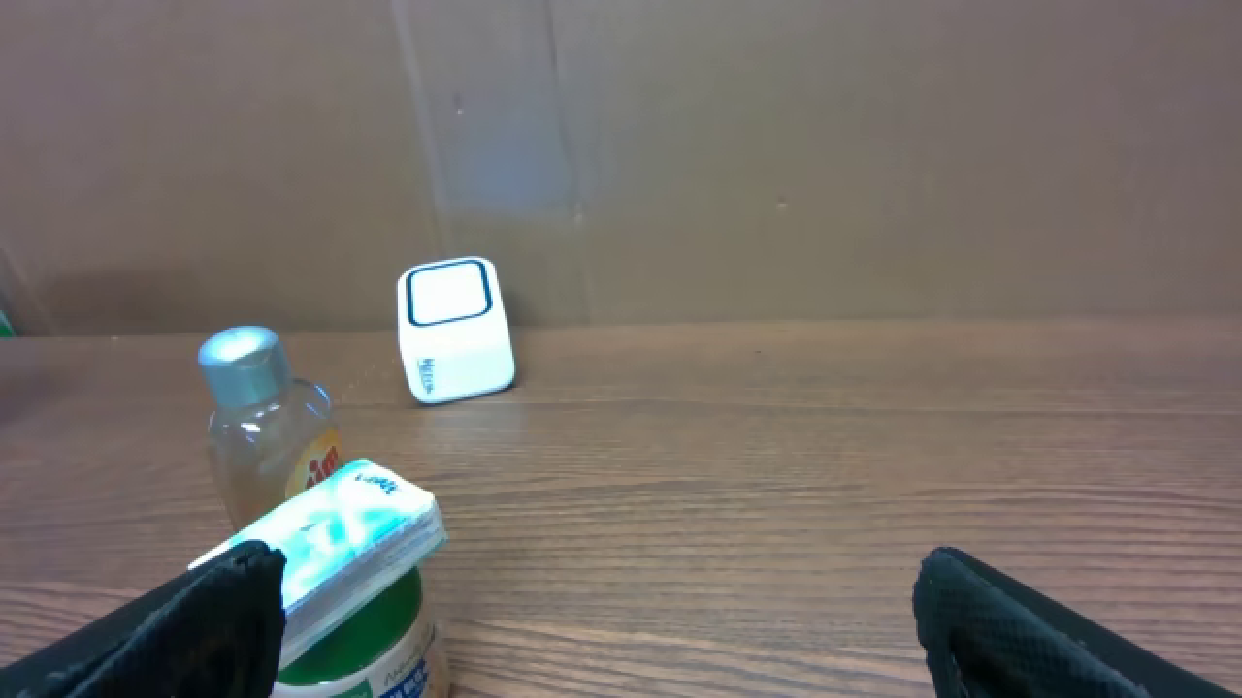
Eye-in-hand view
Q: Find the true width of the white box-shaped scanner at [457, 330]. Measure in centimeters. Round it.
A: 9 cm.
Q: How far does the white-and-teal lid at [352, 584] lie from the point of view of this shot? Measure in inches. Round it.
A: 9 in.
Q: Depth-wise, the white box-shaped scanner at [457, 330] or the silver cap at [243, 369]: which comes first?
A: The silver cap.
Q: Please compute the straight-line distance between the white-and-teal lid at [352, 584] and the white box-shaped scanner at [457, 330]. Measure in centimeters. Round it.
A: 32 cm.
